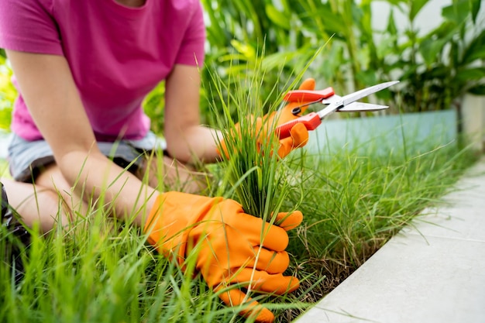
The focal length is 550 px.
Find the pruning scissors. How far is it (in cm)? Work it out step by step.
Position in the image: (330, 105)
Edges: (276, 128), (398, 82)
Span in pixels = √((398 - 276)² + (128 - 82)²) = 130 px
Physical span ≈ 20.0 cm
Depth = focal length · physical span / span in pixels = 550 · 20.0 / 130 = 84.6 cm
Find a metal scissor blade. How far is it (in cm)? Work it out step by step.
Position in the image: (366, 92)
Edges: (342, 101), (398, 80)
Span in pixels = √((398 - 342)² + (101 - 80)²) = 60 px
Physical span ≈ 9.1 cm
Depth = focal length · physical span / span in pixels = 550 · 9.1 / 60 = 83.4 cm
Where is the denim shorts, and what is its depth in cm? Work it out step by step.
Position in the image: (44, 155)
Edges: (7, 158), (165, 147)
Span in pixels = √((165 - 7)² + (158 - 147)²) = 158 px
Physical span ≈ 32.5 cm
Depth = focal length · physical span / span in pixels = 550 · 32.5 / 158 = 113.1 cm
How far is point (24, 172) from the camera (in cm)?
107.9
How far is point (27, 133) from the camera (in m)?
1.152
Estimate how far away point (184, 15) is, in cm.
110.3
